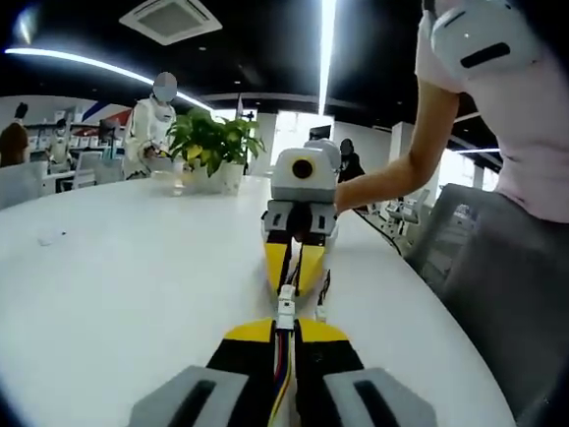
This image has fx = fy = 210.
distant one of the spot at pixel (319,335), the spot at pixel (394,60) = the spot at pixel (394,60)
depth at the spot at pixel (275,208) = 24.2 centimeters
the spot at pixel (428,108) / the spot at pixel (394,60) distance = 325.1 centimeters
